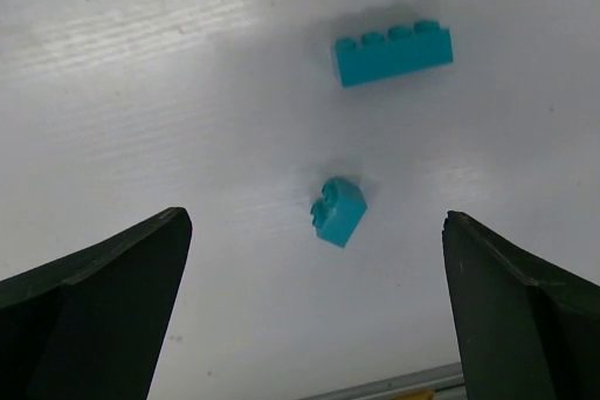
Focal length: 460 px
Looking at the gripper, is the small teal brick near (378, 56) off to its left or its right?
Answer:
Right, judging by the image.
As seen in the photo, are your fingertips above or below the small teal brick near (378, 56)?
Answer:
The fingertips appear below the small teal brick near (378, 56) in the photo.
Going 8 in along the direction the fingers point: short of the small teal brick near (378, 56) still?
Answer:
No.
